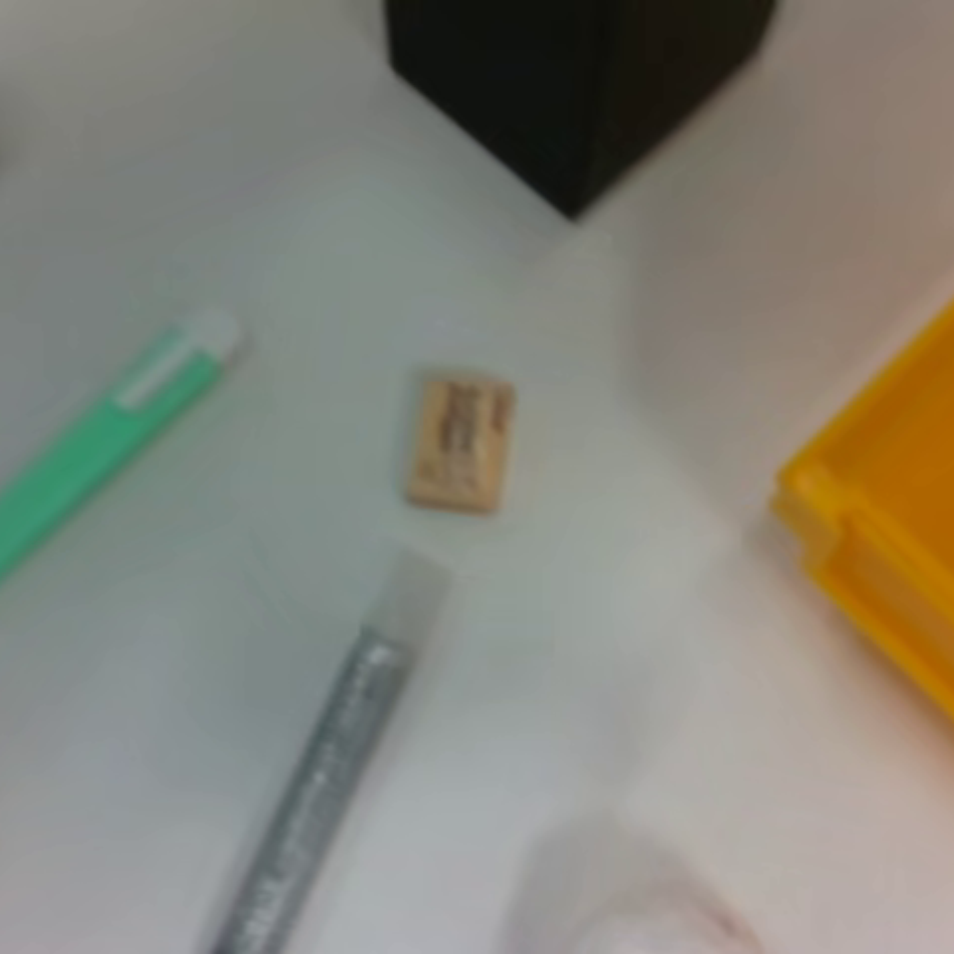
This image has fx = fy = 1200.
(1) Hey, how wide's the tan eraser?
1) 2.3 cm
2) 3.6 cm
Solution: 1
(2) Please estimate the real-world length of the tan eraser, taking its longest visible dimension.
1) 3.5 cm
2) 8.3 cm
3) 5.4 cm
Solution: 1
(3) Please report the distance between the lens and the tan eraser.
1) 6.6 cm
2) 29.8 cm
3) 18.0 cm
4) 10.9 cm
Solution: 2
